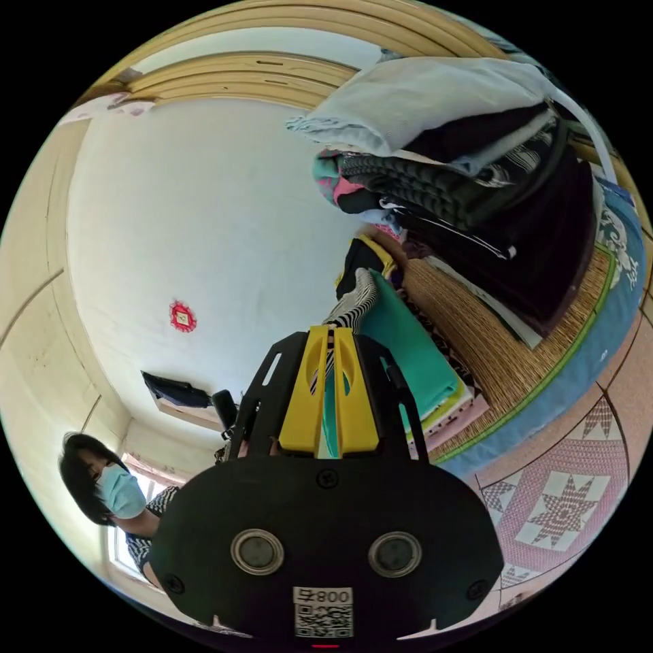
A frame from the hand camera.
In three-dimensional space, how far apart are pixel [445, 330] and pixel [407, 228] in mm?
about 348 mm

Estimate the camera's range to pixel [407, 228]. In mm, please.
about 542 mm

How far away does pixel [435, 272] sit from the point where this was shot in mm?
about 628 mm

How far is pixel [275, 235] from me, looking through this camera in mm?
about 1165 mm

Estimate the distance between the camera and pixel [269, 330]. In mm, please.
about 1647 mm

Please tell me the depth of pixel [211, 273] as seen from the camera. In mm, please.
about 1247 mm

how far away is pixel [476, 429] from the camera in this shot
In mm, please.
about 339 mm

Could you tell me how far apart pixel [476, 429] and pixel [435, 272] really are in mm?
about 539 mm

